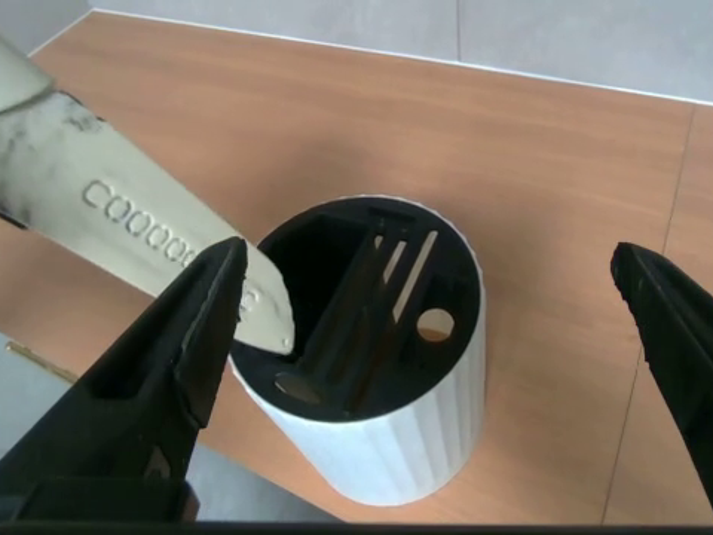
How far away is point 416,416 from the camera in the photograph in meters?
0.250

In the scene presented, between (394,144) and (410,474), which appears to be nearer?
(410,474)

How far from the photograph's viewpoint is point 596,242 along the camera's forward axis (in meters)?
0.502

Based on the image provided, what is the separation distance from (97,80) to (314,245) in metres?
0.824

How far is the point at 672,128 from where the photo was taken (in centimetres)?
57.3

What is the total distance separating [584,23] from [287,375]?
587 millimetres

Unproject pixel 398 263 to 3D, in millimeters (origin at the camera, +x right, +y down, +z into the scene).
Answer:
(25, -2, 287)

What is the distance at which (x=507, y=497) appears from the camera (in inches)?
15.09

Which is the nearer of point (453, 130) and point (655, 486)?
point (655, 486)

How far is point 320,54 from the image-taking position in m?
0.828

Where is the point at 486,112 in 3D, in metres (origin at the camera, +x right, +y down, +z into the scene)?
(0.181, -0.217, 0.661)

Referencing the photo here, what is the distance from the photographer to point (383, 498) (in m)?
0.369

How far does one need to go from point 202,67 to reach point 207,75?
0.032 m

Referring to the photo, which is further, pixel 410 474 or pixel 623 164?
pixel 623 164

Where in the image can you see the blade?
(118, 223)

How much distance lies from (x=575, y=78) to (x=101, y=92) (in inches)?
31.38

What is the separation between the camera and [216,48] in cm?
91.3

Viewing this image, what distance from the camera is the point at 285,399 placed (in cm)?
25.0
